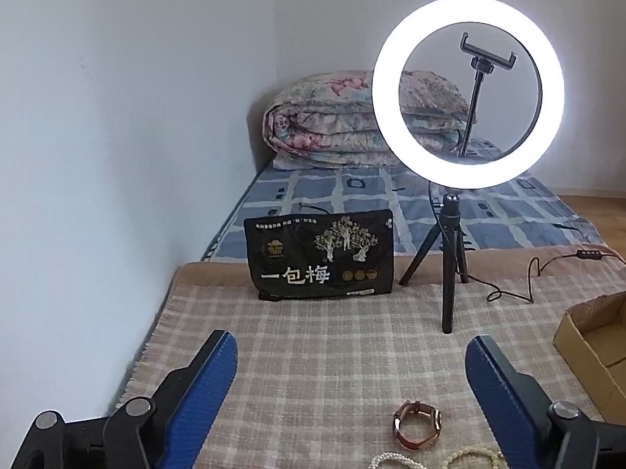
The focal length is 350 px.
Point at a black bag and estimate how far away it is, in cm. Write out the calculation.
Position in the image: (318, 256)
Opposite edges: (247, 259), (393, 252)
Span in the image = sqrt((393 - 247)**2 + (259 - 252)**2) = 146 px
Real span ~ 23.6 cm
Depth = focal length * real span / span in the image = 350 * 23.6 / 146 = 56.6 cm
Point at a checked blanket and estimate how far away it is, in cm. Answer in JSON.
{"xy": [289, 380], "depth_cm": 43.3}
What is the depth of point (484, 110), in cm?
155.8
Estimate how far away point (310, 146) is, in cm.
115.1
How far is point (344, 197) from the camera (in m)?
0.978
